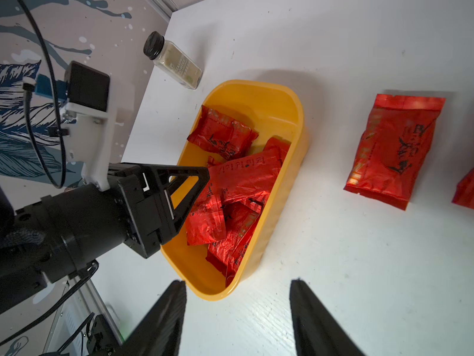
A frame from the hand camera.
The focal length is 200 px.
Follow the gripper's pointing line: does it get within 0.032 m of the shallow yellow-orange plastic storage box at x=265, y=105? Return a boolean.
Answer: False
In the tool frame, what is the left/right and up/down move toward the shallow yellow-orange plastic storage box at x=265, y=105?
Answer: Right 0.04 m; up 0.05 m.
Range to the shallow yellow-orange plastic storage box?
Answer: 0.27 m.
